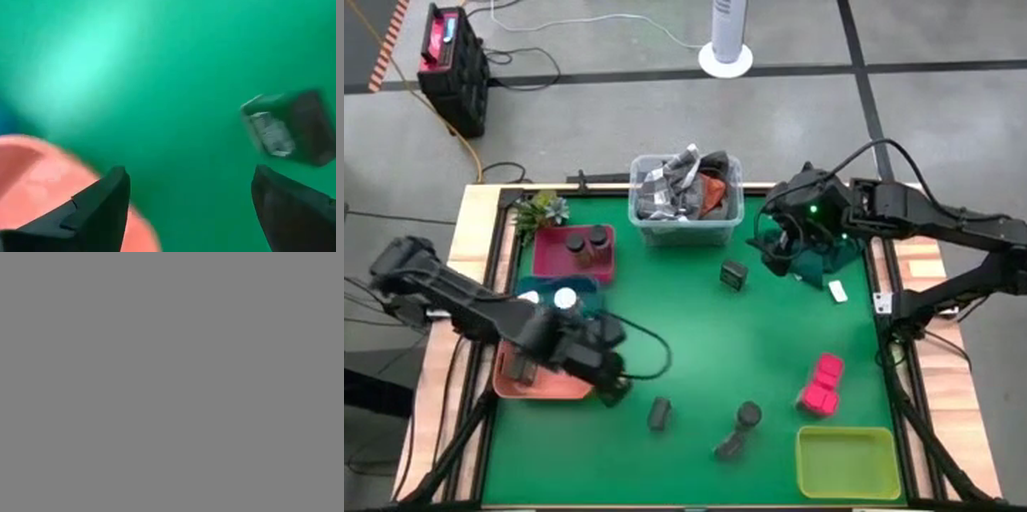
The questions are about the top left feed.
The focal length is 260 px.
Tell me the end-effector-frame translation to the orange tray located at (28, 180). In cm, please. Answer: 13.9 to the left / 6.7 down / 11.5 forward
